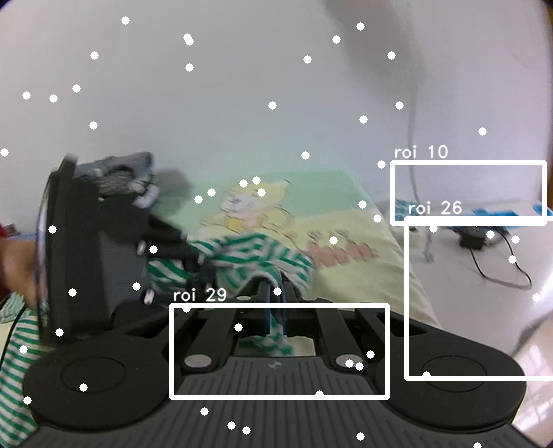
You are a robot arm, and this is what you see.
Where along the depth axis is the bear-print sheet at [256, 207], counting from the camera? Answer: The camera is 50.1 centimetres from the bear-print sheet at [256, 207].
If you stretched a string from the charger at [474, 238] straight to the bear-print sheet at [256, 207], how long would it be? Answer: approx 49.3 centimetres
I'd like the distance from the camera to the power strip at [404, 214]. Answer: I'd say 57.0 centimetres.
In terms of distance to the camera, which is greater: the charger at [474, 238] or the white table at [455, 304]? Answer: I think the charger.
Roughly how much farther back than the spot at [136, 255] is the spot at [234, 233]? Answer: About 26.5 centimetres further away.
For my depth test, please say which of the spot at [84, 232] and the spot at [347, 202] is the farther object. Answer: The spot at [347, 202] is more distant.
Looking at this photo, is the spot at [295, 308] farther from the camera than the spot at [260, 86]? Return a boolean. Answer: False
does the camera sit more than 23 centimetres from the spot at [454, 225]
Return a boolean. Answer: True
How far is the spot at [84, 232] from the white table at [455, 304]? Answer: Somewhere around 50.7 centimetres.
